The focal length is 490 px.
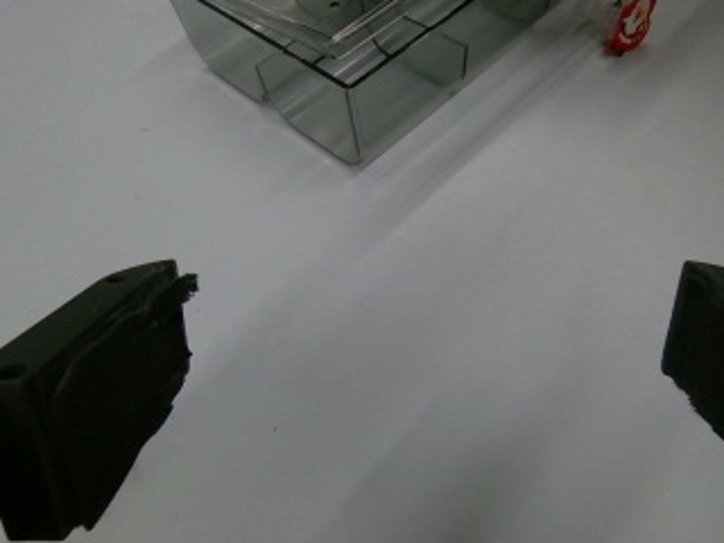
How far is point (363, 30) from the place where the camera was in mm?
237

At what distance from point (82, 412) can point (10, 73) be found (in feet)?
0.93

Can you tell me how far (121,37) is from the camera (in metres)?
0.28

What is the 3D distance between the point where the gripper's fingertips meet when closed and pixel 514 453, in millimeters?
61

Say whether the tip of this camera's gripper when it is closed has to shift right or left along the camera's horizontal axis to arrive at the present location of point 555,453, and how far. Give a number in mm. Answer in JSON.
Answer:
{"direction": "right", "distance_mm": 40}

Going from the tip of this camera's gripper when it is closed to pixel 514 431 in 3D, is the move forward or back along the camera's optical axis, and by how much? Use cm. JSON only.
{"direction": "forward", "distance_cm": 3.1}

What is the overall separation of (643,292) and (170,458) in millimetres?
162

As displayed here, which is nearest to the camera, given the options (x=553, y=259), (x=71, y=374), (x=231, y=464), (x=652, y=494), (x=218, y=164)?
(x=71, y=374)

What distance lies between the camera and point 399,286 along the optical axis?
17.4cm

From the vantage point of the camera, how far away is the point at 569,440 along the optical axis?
0.14 m

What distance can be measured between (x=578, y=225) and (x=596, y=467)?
85 mm

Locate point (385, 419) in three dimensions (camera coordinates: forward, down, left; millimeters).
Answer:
(151, 46, -8)

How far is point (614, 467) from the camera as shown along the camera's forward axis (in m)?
0.14

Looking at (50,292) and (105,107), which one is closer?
(50,292)

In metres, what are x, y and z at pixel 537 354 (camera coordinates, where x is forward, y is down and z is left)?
(0.154, 0.026, -0.056)

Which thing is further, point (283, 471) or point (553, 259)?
point (553, 259)

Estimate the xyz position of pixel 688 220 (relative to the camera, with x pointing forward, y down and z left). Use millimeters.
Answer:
(171, -18, -119)

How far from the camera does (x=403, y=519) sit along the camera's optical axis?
0.14m

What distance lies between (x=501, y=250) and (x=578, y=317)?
36 millimetres

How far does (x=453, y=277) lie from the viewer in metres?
0.17

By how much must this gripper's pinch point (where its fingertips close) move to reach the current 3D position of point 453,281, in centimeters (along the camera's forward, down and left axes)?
(5.9, -0.4, -1.6)

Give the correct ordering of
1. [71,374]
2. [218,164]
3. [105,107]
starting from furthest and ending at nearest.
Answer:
[105,107] → [218,164] → [71,374]

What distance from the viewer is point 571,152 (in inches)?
7.62

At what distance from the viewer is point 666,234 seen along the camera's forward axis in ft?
0.56

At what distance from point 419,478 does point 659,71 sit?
201 millimetres

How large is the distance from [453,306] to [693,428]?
3.12 inches
